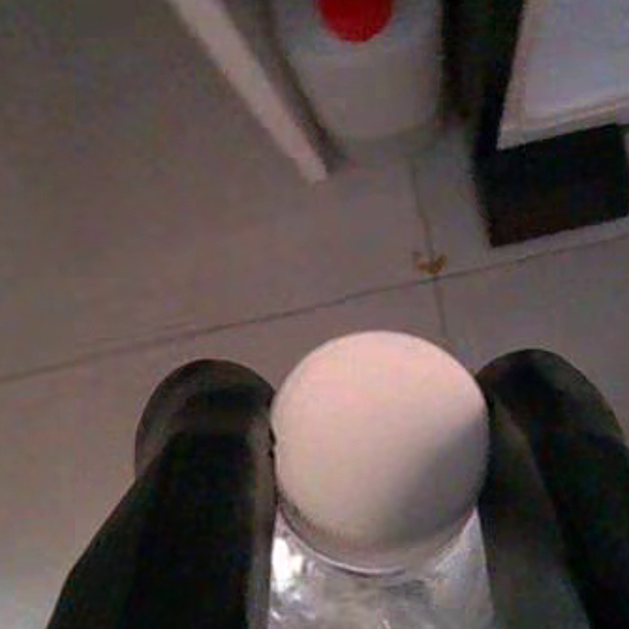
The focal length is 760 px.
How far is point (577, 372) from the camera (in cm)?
8.8
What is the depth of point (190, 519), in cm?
6.6
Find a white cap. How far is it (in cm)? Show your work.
Position in the image: (380, 415)
Edge pixels: (380, 333), (380, 569)
Size in the image = 569 - 333 = 236 px
Physical size ≈ 2.8 cm
Depth = focal length × physical size / size in the image = 760 × 2.8 / 236 = 9.0 cm
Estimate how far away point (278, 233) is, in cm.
64.8
